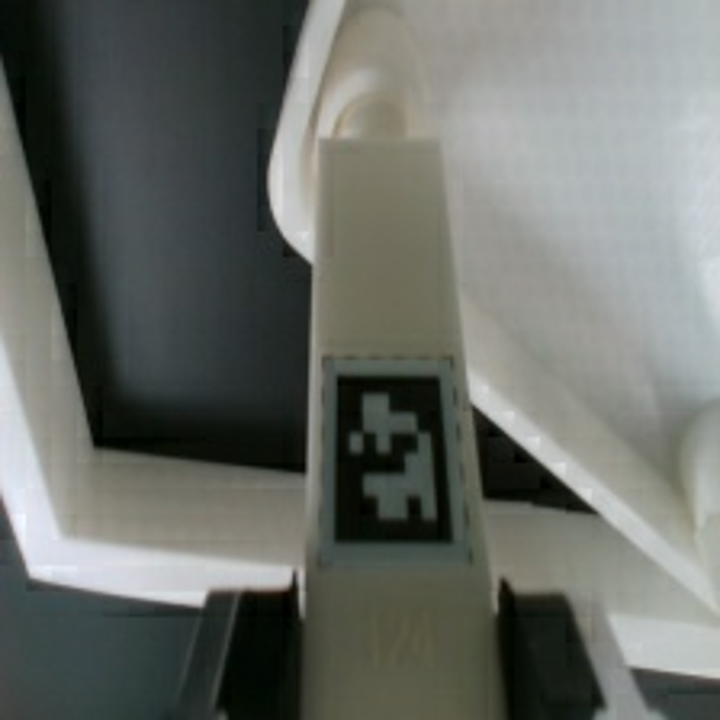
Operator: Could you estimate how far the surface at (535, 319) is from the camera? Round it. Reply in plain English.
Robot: Looks like 19cm.
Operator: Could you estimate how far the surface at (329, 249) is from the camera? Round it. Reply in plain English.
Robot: Looks like 10cm.
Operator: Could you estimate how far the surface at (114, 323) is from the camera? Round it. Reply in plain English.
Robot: Looks like 21cm.
